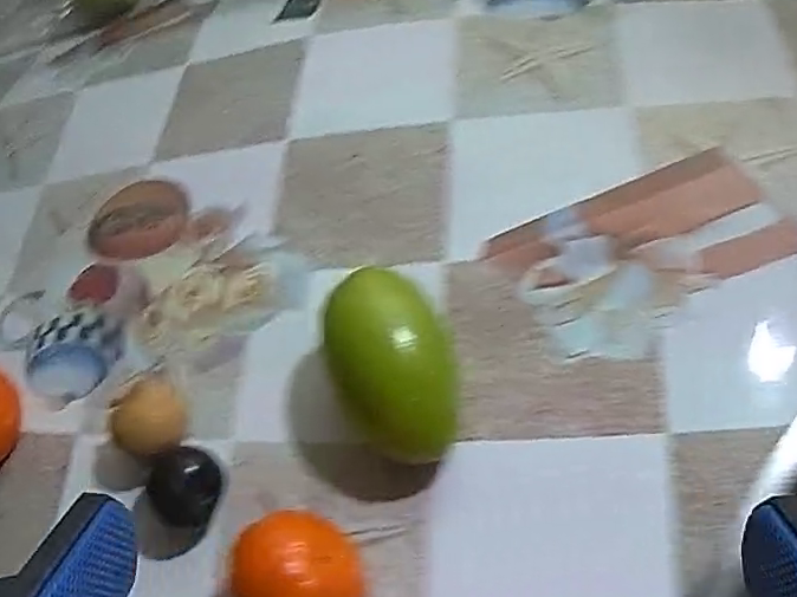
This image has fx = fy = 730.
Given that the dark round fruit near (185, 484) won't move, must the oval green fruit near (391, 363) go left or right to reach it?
left
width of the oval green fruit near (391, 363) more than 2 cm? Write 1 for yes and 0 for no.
1
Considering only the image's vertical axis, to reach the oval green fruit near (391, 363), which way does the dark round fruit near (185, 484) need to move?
up
